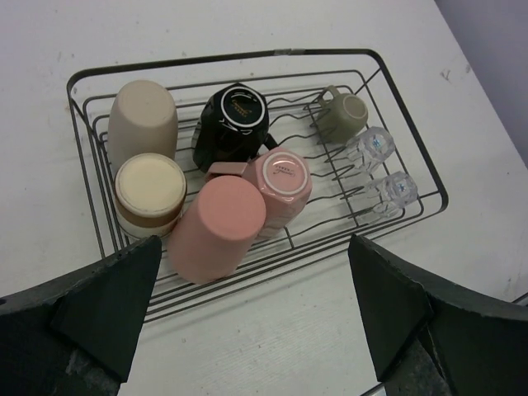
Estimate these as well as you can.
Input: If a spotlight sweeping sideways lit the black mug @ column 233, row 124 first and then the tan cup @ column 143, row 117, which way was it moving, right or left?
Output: left
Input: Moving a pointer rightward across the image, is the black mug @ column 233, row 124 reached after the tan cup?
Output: yes
